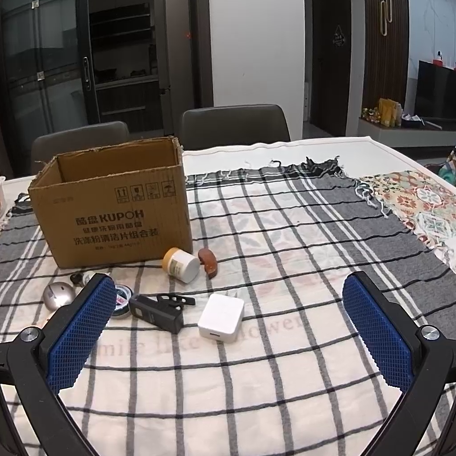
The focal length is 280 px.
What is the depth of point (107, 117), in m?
3.244
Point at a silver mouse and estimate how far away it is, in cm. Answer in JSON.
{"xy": [56, 294], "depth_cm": 30.7}
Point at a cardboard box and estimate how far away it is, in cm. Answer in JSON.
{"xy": [111, 203], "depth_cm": 34.5}
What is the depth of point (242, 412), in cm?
21.0
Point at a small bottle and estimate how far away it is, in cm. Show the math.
Position in the image: (180, 265)
Edges: (164, 256), (198, 273)
Apparent size = sqrt((198 - 164)**2 + (273 - 256)**2) = 38 px
Real size ~ 5.2 cm
Depth = focal length * real size / apparent size = 280 * 5.2 / 38 = 38.3 cm
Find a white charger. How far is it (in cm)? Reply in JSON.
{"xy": [220, 320], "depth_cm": 29.3}
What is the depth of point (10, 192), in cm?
64.4
